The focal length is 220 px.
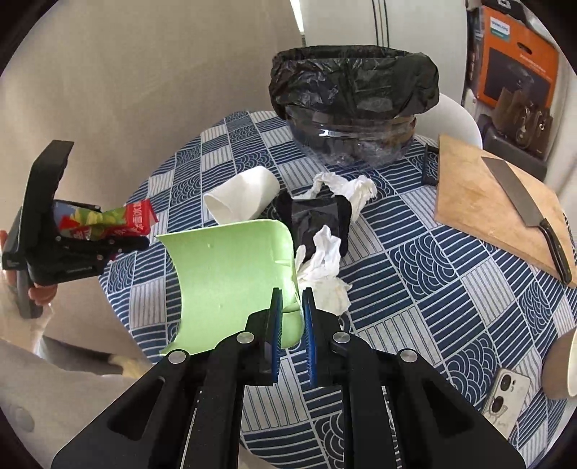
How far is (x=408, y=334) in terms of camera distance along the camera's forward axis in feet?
0.626

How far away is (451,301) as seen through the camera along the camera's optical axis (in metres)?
0.195

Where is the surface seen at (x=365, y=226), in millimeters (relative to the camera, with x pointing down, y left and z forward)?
(-18, -102, 276)

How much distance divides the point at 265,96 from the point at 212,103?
0.352 m

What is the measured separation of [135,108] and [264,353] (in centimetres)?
77.2

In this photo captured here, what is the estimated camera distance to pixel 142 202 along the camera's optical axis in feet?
0.681

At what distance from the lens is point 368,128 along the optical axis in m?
0.252

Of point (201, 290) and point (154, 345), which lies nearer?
point (201, 290)

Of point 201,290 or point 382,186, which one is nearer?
point 201,290

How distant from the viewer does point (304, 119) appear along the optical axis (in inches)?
10.94

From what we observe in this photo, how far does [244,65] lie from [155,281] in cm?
97.6

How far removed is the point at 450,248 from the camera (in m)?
0.231

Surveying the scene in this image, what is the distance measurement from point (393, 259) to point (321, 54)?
40.1 centimetres

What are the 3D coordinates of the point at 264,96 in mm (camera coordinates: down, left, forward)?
(-732, 115, 959)

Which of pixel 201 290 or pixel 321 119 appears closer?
pixel 201 290

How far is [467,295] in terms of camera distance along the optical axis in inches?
7.58

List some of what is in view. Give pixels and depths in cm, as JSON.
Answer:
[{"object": "black plastic bag", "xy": [355, 108], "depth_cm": 22.7}, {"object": "green sheet", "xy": [231, 281], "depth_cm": 13.0}]

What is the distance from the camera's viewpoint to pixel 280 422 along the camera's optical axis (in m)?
0.164
